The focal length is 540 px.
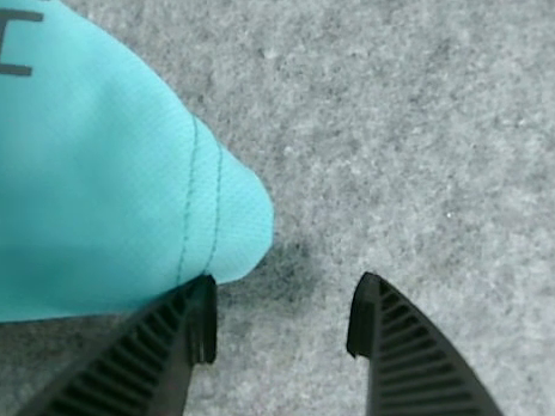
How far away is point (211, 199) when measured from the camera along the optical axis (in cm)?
11.9

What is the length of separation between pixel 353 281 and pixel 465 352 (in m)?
0.034

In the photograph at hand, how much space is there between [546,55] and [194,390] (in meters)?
0.128

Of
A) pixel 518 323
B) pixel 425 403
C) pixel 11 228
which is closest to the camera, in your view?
pixel 425 403

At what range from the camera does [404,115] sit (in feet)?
0.473

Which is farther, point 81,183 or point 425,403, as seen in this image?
point 81,183

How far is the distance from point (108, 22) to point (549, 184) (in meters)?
0.125

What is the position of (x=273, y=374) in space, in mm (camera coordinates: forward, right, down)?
(146, -1, 44)

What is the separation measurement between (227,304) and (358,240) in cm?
3.9

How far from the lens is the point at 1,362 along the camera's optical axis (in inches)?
5.81

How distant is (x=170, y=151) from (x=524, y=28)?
9.8 centimetres

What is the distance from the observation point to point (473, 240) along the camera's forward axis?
143 mm

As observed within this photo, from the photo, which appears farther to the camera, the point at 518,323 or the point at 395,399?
the point at 518,323

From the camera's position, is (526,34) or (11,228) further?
(526,34)

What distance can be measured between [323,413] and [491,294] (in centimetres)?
5.4

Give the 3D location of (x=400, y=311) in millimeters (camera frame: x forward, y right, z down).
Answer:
(113, 25, 21)

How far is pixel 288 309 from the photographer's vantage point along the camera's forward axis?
146 millimetres

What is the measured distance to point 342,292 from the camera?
145mm

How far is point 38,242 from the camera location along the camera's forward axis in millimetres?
114

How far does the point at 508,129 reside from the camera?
0.469 feet

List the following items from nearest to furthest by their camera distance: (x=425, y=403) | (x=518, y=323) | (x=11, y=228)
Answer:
(x=425, y=403) → (x=11, y=228) → (x=518, y=323)

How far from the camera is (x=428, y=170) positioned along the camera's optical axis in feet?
0.472

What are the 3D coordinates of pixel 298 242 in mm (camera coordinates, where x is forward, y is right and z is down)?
(145, 6, 9)
